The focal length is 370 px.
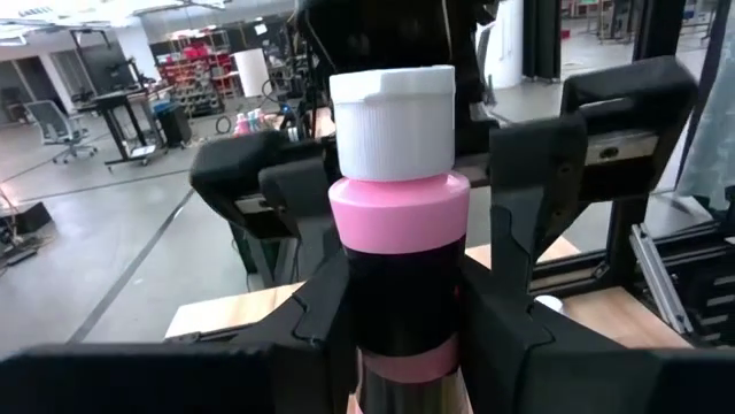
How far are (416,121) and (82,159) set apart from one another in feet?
22.43

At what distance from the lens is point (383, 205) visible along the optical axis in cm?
7.4

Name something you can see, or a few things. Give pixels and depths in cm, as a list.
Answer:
- pink paint bottle (399, 219): 7.5 cm

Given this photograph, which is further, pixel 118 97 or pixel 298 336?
pixel 118 97

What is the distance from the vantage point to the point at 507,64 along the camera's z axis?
4.69m

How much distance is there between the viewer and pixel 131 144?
211.98 inches

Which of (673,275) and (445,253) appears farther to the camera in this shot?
(673,275)

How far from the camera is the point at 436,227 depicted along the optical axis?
0.254 ft

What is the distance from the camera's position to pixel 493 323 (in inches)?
2.79

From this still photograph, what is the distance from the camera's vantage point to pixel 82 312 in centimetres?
226.2

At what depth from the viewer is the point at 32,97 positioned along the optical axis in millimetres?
5057

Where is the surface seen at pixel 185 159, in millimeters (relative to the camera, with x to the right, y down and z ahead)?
(-2517, -693, 5049)

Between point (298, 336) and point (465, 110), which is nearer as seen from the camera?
point (298, 336)

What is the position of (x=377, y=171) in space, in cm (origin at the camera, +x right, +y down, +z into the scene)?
(0.1, -0.8, 7.5)

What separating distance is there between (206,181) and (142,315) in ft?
8.00

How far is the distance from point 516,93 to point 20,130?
7133 millimetres

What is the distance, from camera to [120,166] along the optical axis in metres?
5.12

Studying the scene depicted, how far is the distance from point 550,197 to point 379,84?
0.299 ft
